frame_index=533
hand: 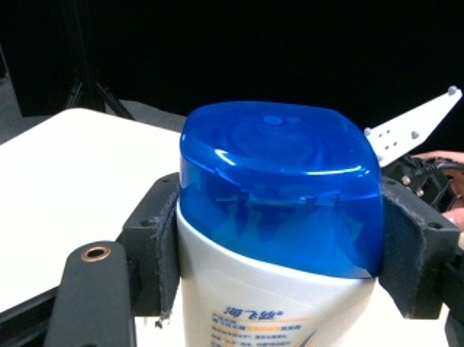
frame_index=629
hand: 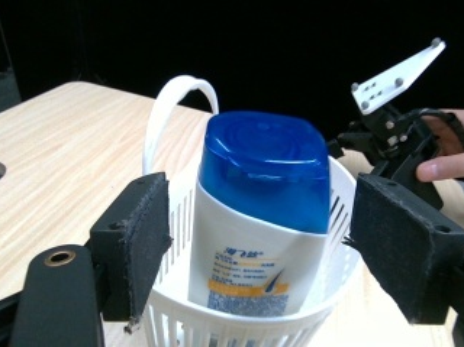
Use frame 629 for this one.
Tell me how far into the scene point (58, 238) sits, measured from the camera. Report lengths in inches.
10.4
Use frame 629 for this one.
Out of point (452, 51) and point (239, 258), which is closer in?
point (239, 258)
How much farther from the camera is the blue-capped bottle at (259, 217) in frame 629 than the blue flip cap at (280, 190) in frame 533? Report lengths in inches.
1.6
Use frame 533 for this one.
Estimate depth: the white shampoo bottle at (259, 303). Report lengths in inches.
3.0
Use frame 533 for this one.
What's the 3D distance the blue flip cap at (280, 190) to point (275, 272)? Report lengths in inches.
0.8
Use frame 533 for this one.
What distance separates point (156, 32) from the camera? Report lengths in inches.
44.5
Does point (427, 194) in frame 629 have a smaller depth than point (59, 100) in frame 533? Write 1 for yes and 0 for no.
1
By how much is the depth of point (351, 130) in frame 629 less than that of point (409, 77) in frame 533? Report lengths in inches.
18.2
